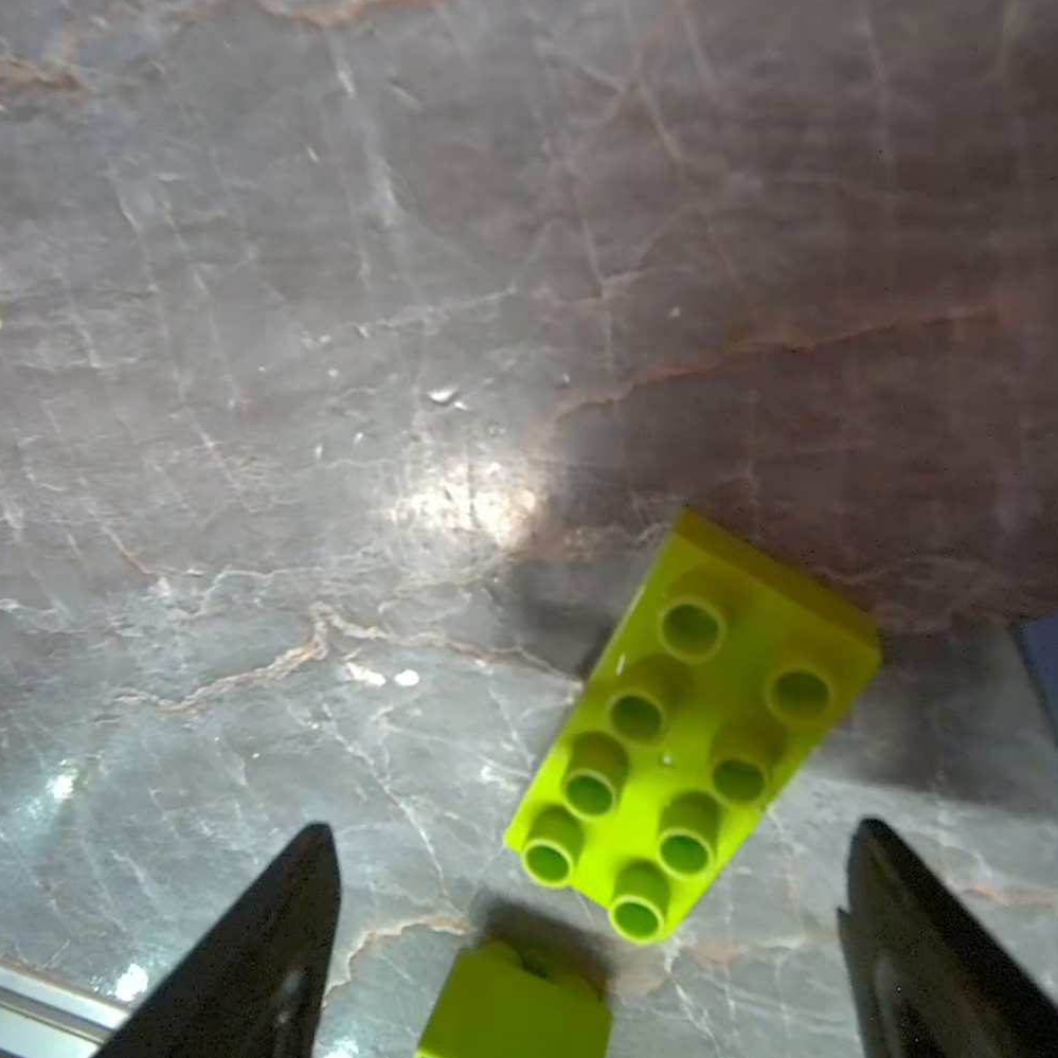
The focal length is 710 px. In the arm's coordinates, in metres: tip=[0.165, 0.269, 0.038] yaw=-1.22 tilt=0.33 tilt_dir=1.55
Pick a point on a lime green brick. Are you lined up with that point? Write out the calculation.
Lime green brick: pixel (740, 655)
Going straight down, the gripper lands at: (601, 798)
Error right in the image ≈ 0.017 m
Error up in the image ≈ 0.024 m
Image right, in the arm's axes = (cos(yaw), sin(yaw)) = (cos(-1.22), sin(-1.22)) = (0.344, -0.939)
Image up, in the arm's axes = (-sin(yaw), cos(yaw)) = (0.939, 0.344)
Move = error right × image right + error up × image up = 0.017 × (0.344, -0.939) + 0.024 × (0.939, 0.344) = (0.028, -0.008) m
Target = tip + move = (0.165, 0.269) + (0.028, -0.008) = (0.193, 0.261) m
Length of the move = √(0.028² + (-0.008)²) = 0.029 m
Lined up (within 0.02 m)? 0.029 ≥ 0.02, so no
